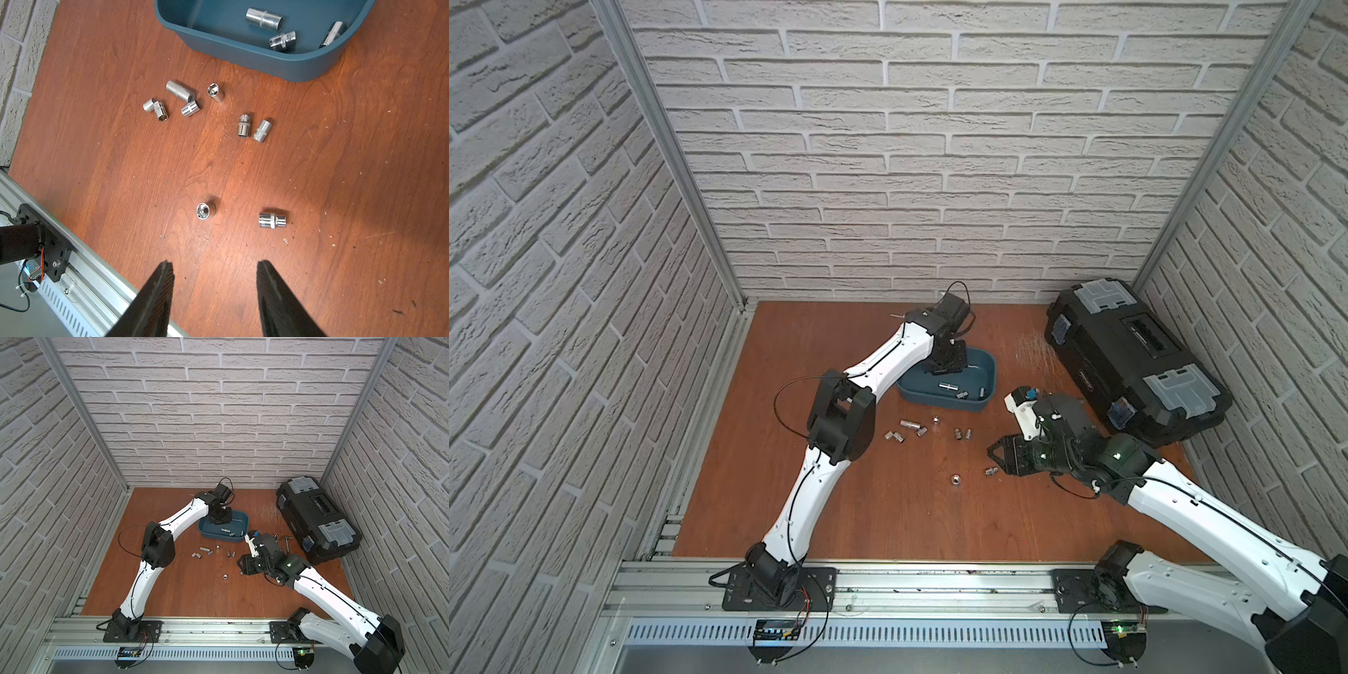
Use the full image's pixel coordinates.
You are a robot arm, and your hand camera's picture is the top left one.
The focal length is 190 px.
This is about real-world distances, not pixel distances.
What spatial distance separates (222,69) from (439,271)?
0.984 feet

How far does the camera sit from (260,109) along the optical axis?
24.2 cm

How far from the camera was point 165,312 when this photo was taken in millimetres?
84

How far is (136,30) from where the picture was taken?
34.2 centimetres

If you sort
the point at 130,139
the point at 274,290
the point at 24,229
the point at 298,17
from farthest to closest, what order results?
the point at 24,229, the point at 130,139, the point at 298,17, the point at 274,290

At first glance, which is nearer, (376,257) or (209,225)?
(376,257)

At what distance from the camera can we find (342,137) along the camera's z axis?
20.6 cm

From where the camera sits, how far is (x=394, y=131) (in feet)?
0.625

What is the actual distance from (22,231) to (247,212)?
1.378ft

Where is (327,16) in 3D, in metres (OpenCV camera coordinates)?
(0.118, -0.164, 0.221)

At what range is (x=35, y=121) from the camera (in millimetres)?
444

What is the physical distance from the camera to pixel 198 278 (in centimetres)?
24.9

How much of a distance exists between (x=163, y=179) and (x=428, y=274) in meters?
0.303

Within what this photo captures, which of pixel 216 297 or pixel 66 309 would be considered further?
pixel 66 309

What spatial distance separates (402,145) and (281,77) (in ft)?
0.450

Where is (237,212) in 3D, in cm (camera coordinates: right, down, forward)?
(1.6, 5.2, 23.8)

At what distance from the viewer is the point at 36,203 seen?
40.5 cm

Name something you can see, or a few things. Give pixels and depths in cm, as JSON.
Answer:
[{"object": "upright socket", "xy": [205, 210], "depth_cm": 24.3}]
